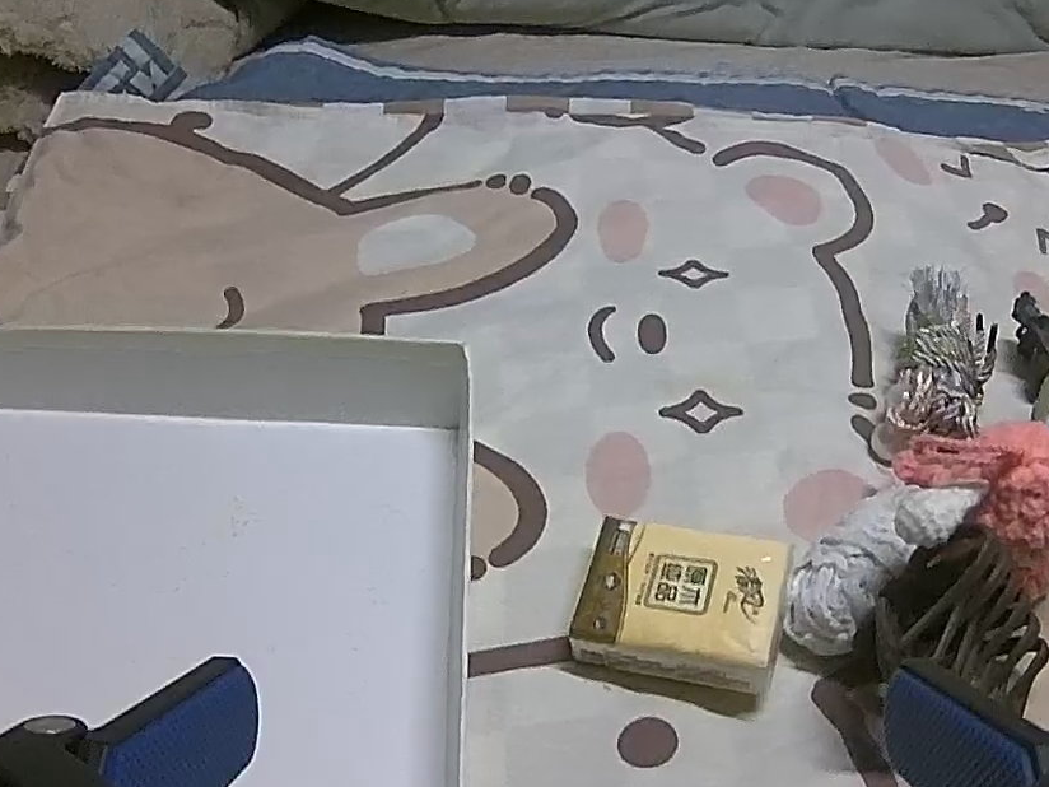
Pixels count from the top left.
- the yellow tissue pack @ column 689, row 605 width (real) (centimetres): 7
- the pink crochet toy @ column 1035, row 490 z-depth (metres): 0.30
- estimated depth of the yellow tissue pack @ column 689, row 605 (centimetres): 33
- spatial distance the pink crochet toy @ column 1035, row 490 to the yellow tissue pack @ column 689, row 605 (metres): 0.13
